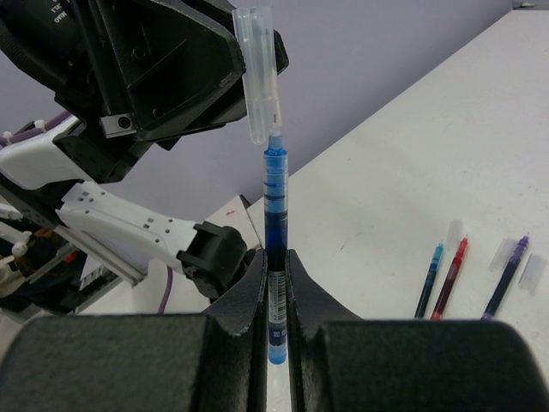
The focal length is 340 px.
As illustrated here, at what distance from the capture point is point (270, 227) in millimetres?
138

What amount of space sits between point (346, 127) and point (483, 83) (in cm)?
27.4

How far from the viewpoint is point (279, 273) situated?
14.3 cm

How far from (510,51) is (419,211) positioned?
1.296 ft

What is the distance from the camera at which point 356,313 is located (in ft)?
1.412

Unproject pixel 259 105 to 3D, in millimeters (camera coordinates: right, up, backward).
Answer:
(-8, 38, -122)

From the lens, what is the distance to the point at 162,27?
14.3cm

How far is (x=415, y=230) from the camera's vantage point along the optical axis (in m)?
0.466

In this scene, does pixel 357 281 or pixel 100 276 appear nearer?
pixel 357 281

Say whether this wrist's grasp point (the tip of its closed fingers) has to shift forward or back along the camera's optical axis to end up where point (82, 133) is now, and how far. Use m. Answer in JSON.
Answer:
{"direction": "forward", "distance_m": 0.125}

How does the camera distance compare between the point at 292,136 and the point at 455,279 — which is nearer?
the point at 455,279

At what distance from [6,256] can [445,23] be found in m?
1.599

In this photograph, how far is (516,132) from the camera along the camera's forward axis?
48.4 cm

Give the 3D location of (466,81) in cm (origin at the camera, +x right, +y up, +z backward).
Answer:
(34.8, 24.5, -62.8)

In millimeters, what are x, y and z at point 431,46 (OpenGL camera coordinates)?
(330, 361, -733)

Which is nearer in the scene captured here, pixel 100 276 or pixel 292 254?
pixel 292 254

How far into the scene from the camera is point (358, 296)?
0.445m

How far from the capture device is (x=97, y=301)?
802 millimetres

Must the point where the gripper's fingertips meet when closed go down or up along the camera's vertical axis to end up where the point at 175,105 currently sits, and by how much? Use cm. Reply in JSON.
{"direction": "up", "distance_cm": 6.7}

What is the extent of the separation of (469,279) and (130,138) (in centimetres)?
38.5

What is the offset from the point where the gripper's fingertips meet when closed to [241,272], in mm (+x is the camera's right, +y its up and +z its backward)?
(-56, -70, -337)

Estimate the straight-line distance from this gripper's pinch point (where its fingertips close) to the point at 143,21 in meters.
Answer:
0.123

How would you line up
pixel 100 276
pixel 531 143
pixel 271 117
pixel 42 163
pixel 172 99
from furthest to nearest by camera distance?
pixel 100 276, pixel 531 143, pixel 42 163, pixel 172 99, pixel 271 117

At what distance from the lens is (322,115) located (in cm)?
73.6

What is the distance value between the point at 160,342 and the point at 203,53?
0.117 metres

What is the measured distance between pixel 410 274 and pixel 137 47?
1.268 feet

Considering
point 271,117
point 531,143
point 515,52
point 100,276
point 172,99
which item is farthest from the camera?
point 100,276
